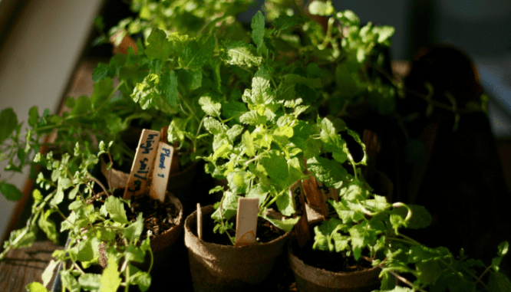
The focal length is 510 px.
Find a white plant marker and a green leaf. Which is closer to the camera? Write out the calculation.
White plant marker: at (142, 163), depth ≈ 43.3 cm
Green leaf: at (328, 172), depth ≈ 35.7 cm
Depths: 35.7 < 43.3
Closer: green leaf
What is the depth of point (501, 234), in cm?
48.5
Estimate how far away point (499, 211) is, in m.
0.502
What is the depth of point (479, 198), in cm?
51.8
